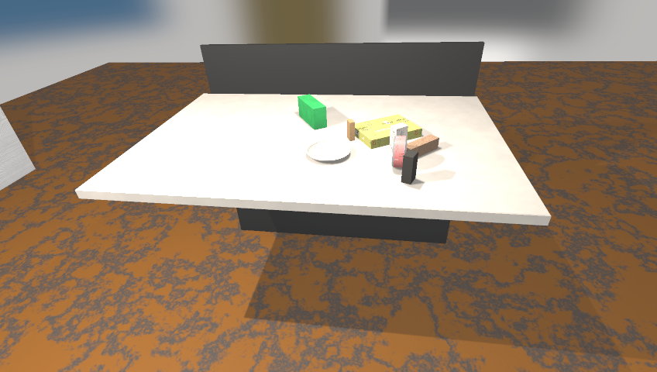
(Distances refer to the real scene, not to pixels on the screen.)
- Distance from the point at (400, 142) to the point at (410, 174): 9.5 cm
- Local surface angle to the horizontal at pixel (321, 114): 90 degrees
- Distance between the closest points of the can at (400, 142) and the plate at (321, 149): 12.2 cm
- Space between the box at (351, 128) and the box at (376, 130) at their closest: 1.1 cm
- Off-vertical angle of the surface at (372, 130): 90 degrees
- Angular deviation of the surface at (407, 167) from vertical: 1 degree
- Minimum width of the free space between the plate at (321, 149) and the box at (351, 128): 4.1 cm
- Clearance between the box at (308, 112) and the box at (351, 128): 10.8 cm
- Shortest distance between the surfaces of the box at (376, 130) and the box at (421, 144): 5.7 cm
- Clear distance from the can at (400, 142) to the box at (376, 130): 7.8 cm
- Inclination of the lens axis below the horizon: 33 degrees
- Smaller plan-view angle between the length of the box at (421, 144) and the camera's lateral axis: 35 degrees
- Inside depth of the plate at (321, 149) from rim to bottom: 1.1 cm
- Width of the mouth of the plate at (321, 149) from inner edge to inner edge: 12.2 cm
